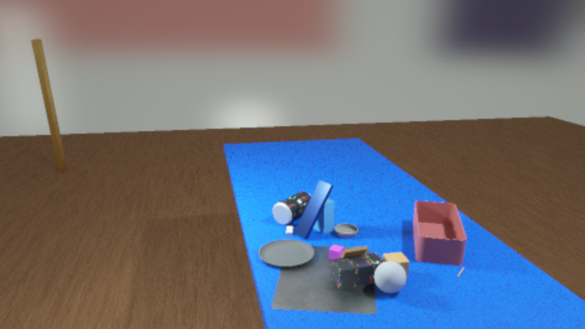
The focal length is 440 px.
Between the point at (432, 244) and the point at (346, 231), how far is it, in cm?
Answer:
about 25 cm
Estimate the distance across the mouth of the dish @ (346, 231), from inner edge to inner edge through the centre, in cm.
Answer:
about 6 cm
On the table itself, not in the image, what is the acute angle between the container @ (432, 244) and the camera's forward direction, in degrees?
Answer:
about 12 degrees
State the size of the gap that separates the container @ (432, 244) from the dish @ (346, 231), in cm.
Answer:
about 15 cm
